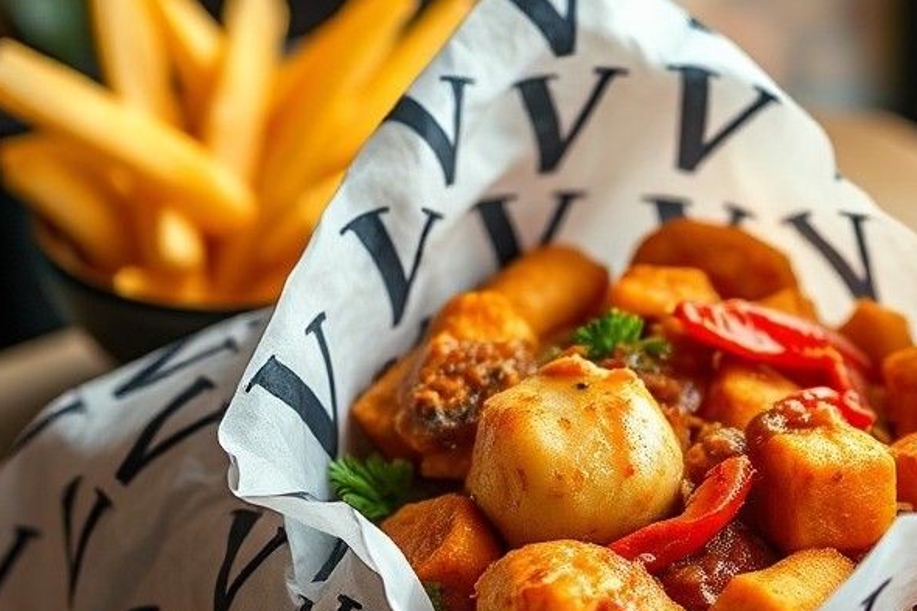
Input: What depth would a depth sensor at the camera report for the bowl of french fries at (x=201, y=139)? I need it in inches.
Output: 37 inches
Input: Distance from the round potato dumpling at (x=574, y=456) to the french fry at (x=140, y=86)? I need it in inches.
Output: 11 inches
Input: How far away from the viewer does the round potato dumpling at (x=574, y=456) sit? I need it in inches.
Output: 28 inches
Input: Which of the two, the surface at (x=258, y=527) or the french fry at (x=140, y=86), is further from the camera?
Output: the french fry at (x=140, y=86)
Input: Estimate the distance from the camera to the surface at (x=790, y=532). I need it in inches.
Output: 28 inches
